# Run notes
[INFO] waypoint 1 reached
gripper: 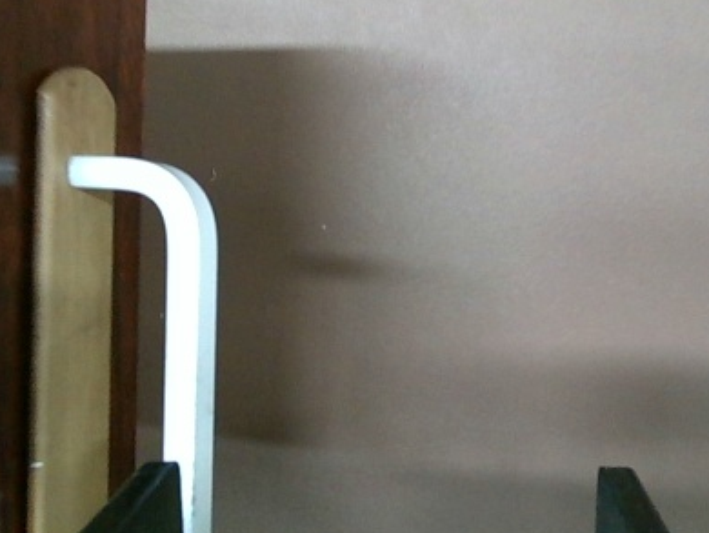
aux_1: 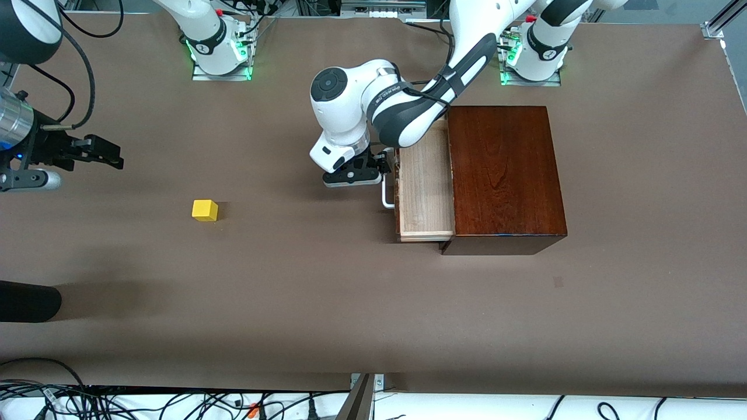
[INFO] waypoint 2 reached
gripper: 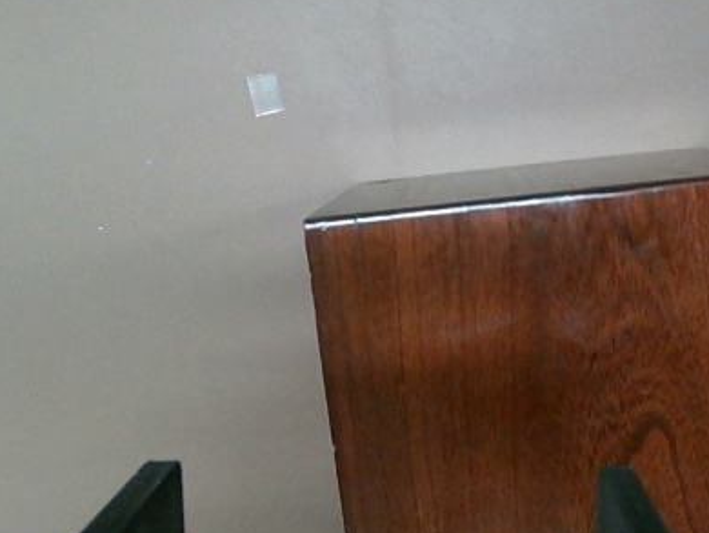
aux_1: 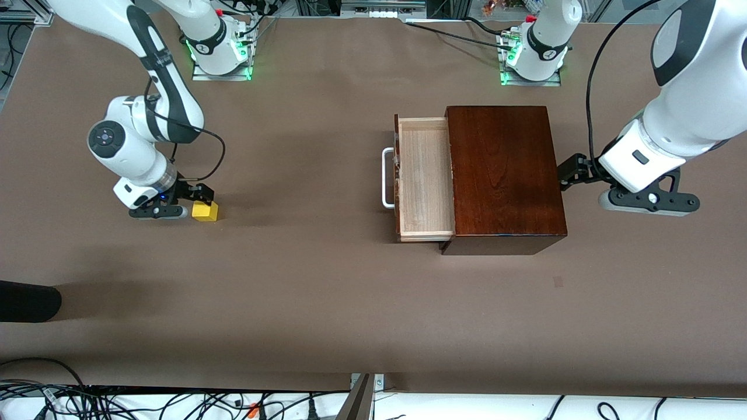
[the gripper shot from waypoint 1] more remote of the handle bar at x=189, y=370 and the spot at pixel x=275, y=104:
the spot at pixel x=275, y=104
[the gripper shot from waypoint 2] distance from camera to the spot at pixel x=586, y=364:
33.1 cm
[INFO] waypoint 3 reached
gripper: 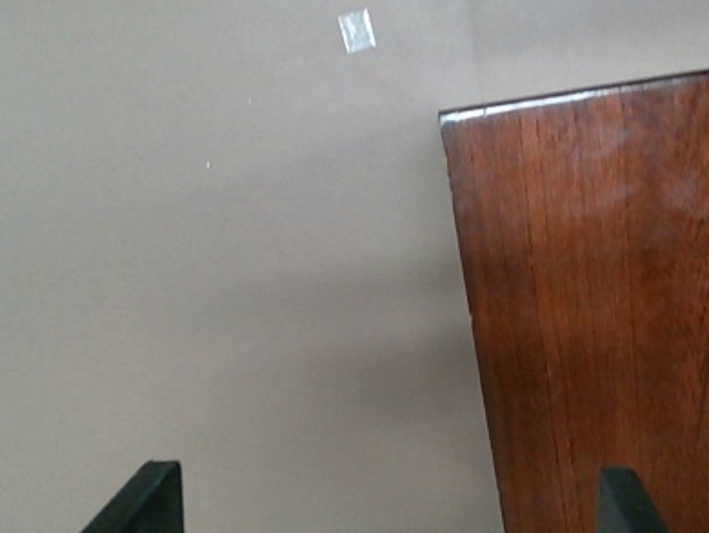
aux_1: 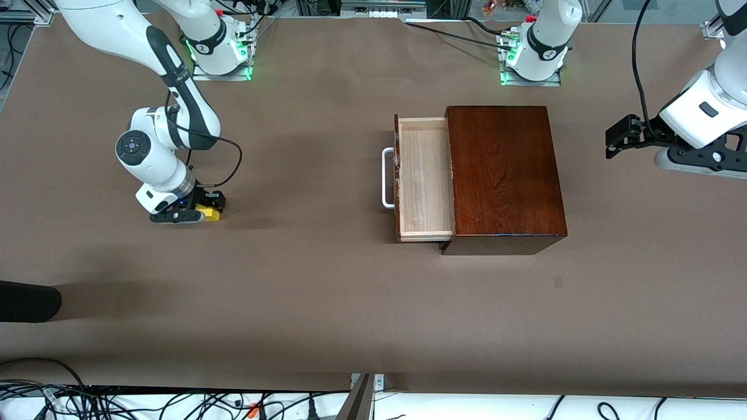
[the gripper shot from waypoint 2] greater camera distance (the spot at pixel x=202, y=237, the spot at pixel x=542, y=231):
the spot at pixel x=202, y=237
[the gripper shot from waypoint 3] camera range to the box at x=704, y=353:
37.1 cm
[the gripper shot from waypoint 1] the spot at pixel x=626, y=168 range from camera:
27.6 cm
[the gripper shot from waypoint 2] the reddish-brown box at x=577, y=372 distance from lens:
33.2 cm
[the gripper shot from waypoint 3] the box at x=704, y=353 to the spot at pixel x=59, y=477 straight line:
56.4 cm
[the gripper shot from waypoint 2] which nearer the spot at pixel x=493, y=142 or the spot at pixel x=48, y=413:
the spot at pixel x=493, y=142
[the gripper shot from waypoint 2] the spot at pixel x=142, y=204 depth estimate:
55.7 cm
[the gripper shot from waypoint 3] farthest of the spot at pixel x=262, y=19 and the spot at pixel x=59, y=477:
the spot at pixel x=59, y=477
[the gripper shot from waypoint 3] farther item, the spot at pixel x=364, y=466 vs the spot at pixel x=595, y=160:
the spot at pixel x=364, y=466
